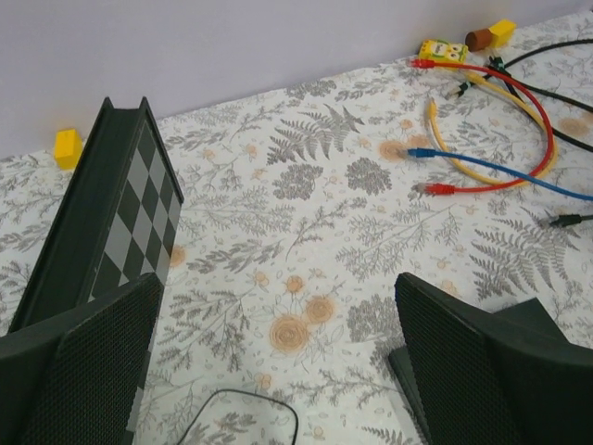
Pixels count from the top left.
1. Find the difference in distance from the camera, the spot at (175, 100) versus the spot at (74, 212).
27.8 centimetres.
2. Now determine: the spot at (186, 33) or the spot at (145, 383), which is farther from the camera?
The spot at (186, 33).
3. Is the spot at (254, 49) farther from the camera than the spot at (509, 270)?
Yep.
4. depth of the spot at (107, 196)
30.4 centimetres.
